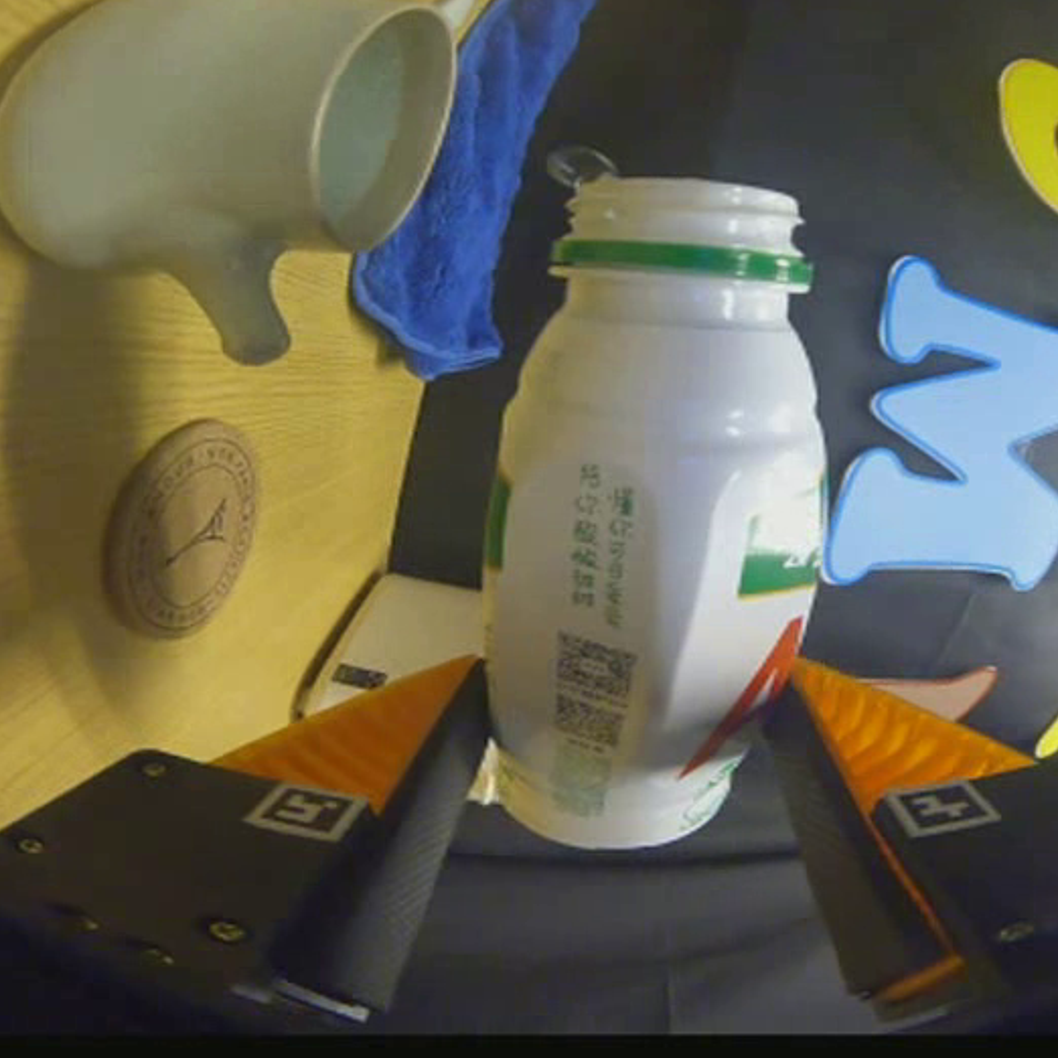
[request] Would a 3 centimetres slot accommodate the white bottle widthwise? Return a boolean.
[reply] False
